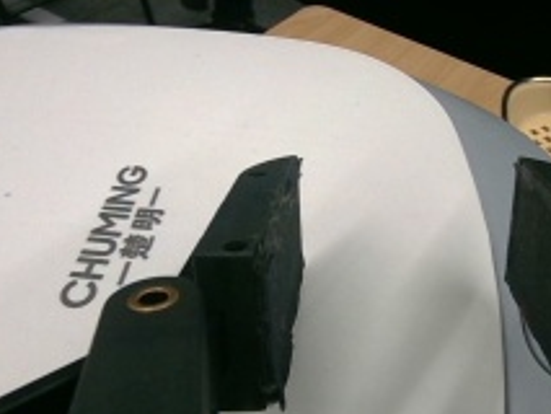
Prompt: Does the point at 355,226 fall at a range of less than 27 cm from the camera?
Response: Yes.

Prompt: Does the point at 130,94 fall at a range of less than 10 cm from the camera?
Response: No.

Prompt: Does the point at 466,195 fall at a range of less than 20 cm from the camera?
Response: Yes.

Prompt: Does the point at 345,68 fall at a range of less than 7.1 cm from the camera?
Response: No.

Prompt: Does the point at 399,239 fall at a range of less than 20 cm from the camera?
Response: Yes.

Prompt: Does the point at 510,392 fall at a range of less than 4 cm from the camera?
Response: No.

